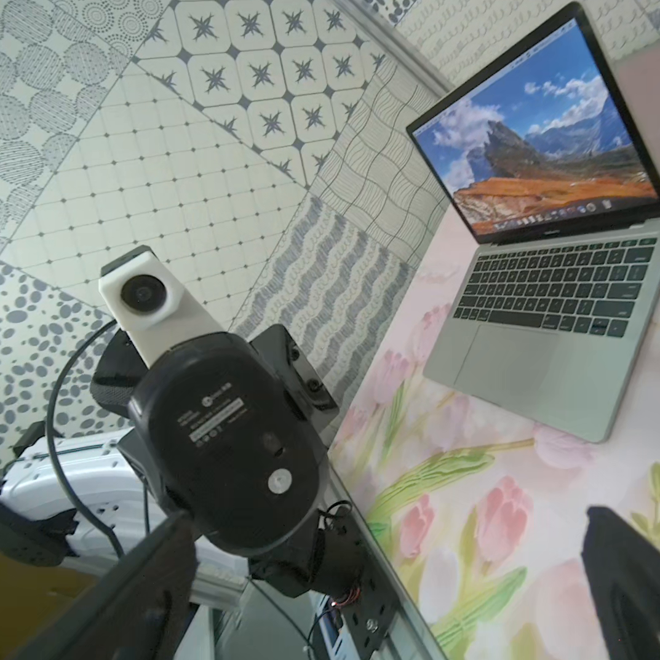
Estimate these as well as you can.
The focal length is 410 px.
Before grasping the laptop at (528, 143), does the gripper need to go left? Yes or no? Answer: No
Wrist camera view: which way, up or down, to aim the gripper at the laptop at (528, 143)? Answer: Up
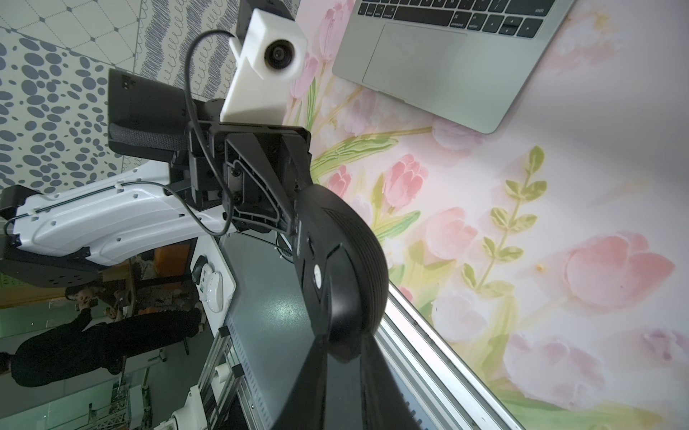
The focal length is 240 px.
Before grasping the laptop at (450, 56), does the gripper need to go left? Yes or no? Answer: No
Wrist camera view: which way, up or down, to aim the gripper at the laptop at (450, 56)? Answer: Up
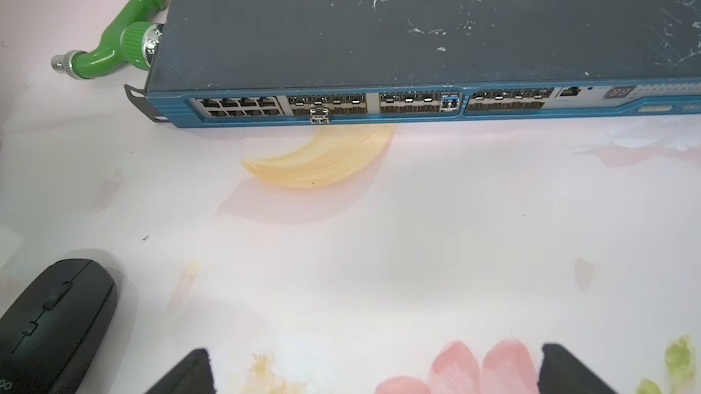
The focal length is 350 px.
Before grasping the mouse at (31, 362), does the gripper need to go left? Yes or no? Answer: Yes
